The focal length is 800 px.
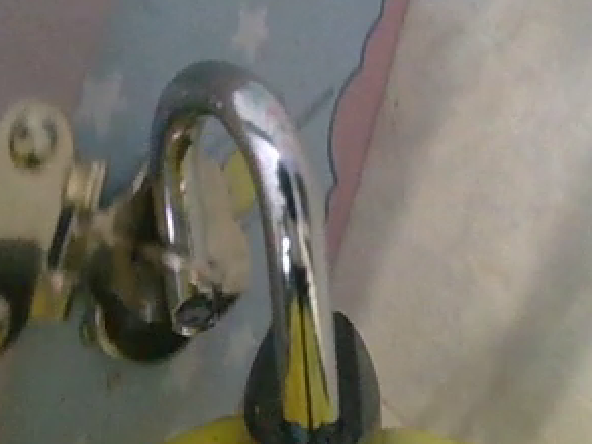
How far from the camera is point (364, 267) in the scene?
12.1 cm

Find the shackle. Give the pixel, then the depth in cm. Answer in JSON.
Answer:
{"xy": [267, 190], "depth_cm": 7.4}

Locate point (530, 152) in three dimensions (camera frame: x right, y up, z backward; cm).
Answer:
(3.3, 1.0, -11.1)

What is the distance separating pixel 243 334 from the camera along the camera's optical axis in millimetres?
113

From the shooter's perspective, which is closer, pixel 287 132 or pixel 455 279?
pixel 287 132

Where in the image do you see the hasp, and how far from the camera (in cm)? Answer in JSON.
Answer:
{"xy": [25, 239], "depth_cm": 7.4}

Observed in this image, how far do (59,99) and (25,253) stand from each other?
1.5cm

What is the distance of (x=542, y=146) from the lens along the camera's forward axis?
0.110 metres

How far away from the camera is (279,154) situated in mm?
74

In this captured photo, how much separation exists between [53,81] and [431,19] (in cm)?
6.7

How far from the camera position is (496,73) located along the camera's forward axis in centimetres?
11.4

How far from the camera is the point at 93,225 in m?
0.082

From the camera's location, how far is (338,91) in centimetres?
11.3

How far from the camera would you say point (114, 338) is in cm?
8.9

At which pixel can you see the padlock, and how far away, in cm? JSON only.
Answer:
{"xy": [312, 440], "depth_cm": 7.4}

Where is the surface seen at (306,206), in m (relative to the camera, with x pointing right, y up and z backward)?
(0.001, 0.002, -0.075)

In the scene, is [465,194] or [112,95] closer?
[112,95]

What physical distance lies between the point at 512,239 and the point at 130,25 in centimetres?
6.1

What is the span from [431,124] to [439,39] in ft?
0.043

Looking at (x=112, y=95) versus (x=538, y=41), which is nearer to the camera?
(x=112, y=95)
